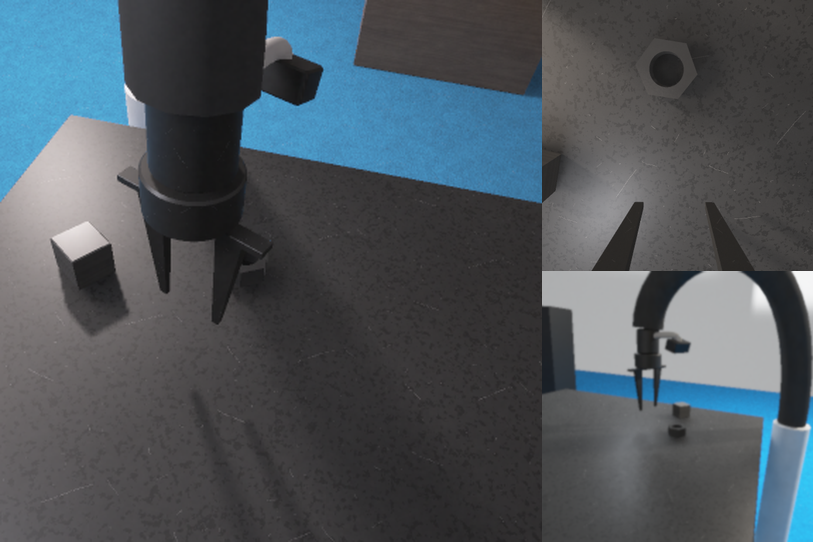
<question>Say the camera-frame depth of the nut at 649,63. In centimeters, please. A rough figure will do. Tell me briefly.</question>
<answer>Somewhere near 16 cm.</answer>
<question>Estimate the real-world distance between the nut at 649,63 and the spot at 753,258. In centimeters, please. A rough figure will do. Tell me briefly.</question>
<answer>That's roughly 21 cm.</answer>
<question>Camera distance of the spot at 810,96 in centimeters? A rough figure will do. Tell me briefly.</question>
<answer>19 cm, roughly.</answer>
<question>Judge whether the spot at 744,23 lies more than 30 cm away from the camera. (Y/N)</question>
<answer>N.</answer>
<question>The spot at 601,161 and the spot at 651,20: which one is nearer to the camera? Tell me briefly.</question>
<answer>The spot at 651,20 is closer to the camera.</answer>
